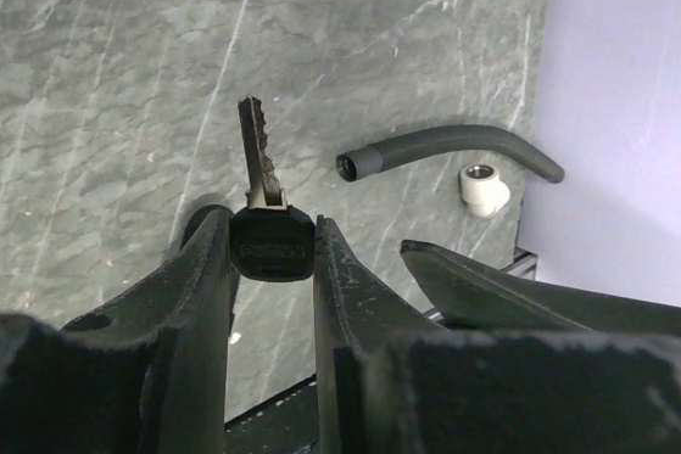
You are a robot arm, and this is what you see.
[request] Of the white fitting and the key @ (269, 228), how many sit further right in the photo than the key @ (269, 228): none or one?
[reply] one
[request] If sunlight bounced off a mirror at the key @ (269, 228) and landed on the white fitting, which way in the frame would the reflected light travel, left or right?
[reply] right
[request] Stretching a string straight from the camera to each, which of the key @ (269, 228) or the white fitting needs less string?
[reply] the key
